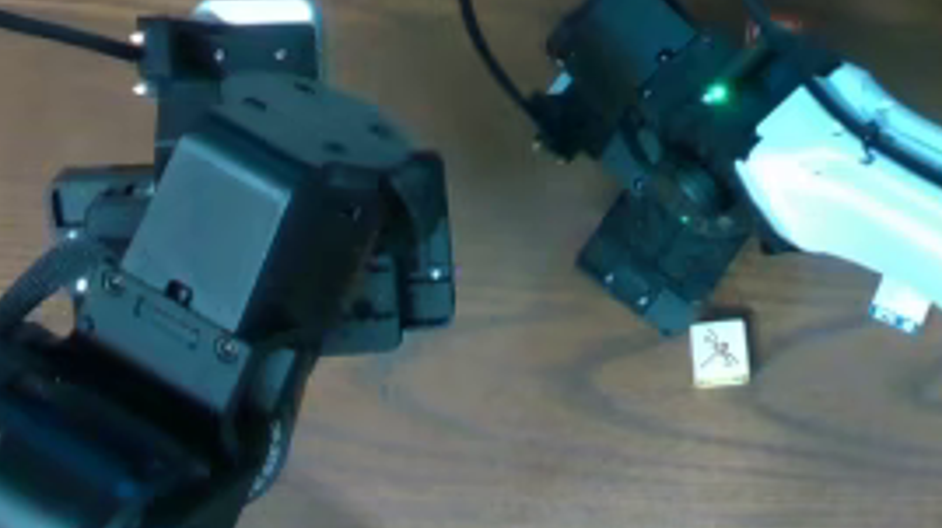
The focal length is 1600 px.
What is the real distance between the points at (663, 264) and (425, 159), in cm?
24.5
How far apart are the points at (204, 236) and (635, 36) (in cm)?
30.1
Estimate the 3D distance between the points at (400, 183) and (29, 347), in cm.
18.0
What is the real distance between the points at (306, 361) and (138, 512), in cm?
11.5
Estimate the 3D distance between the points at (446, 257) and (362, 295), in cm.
3.5
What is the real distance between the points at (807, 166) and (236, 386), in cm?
23.8
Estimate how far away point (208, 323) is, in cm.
42.9
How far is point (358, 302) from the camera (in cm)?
56.8
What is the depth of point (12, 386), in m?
0.401
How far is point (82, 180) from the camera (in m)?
0.562
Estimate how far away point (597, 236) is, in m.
0.823
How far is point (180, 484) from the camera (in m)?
0.407
